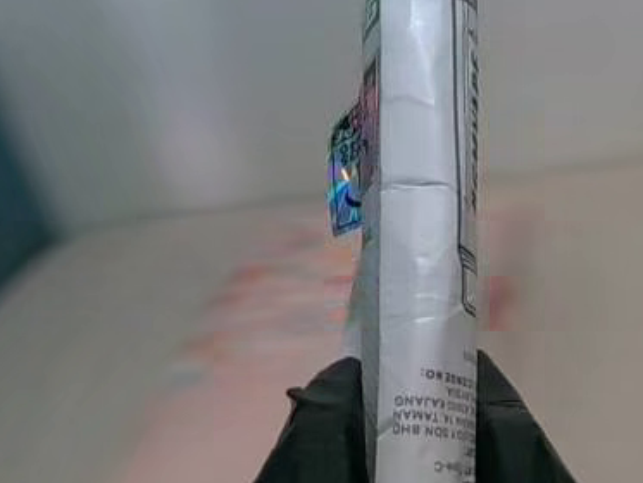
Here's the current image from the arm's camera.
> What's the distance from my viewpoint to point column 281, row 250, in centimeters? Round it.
80 cm
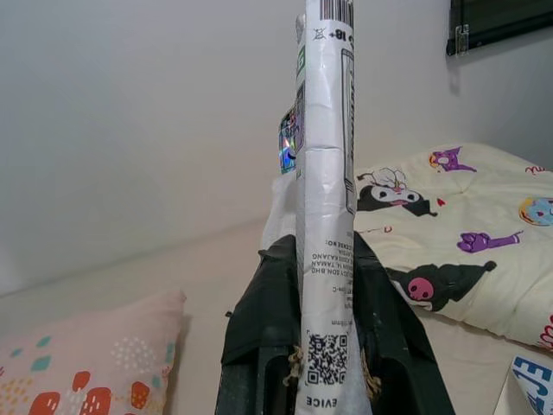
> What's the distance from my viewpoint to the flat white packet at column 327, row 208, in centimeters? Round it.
7 cm
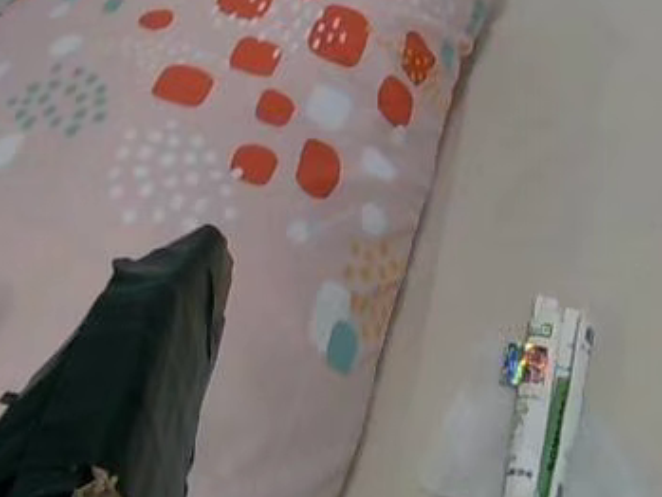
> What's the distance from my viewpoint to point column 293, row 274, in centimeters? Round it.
36 cm
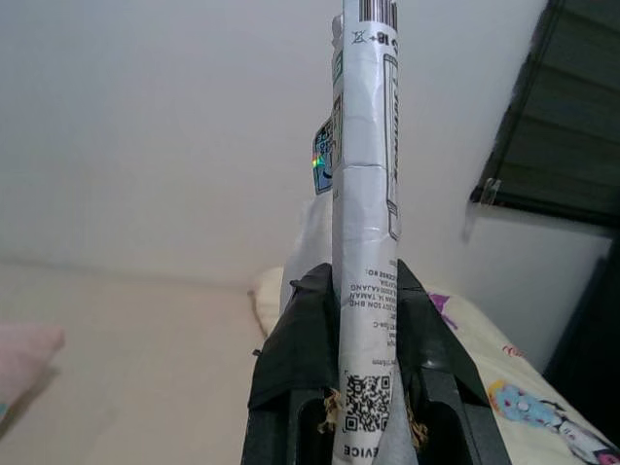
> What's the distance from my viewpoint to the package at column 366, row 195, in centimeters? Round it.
8 cm
